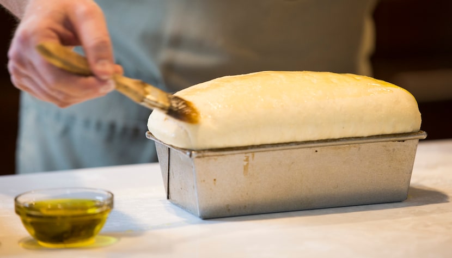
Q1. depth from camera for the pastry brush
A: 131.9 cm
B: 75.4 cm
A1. B

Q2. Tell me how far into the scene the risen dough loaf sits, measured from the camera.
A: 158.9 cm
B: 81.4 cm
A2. B

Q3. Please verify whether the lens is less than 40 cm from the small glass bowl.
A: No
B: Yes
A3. A

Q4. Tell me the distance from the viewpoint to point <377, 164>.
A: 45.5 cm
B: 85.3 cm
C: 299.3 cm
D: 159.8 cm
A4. B

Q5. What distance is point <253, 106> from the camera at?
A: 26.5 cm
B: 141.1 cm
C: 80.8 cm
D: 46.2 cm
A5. C

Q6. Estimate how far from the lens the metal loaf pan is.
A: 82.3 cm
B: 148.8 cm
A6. A

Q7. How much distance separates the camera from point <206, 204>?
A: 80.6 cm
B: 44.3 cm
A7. A

